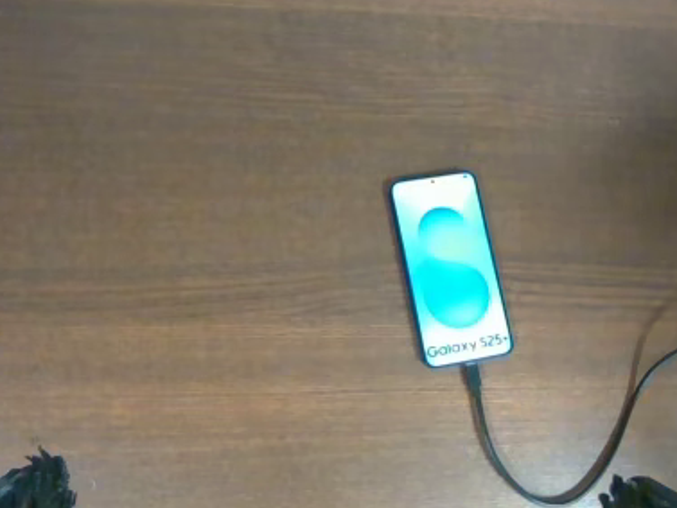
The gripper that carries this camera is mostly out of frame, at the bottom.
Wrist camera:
How far must you still advance to be level with the phone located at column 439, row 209? I need it in cm. Approx. 40.4 centimeters
Say whether the arm needs to shift left or right to align with the phone. Right
